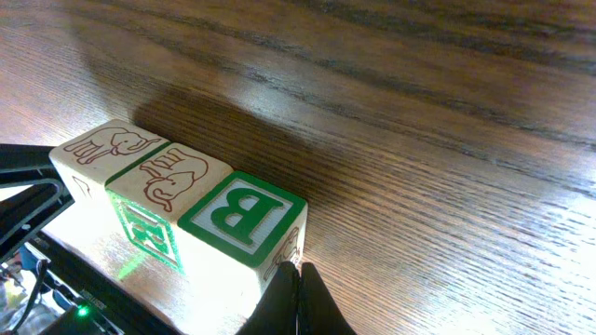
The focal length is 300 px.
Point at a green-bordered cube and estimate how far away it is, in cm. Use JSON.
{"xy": [247, 219], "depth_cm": 8.9}
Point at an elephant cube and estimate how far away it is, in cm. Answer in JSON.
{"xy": [158, 190], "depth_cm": 9.5}
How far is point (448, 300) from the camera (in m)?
0.090
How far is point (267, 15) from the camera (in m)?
0.071
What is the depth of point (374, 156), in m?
0.077
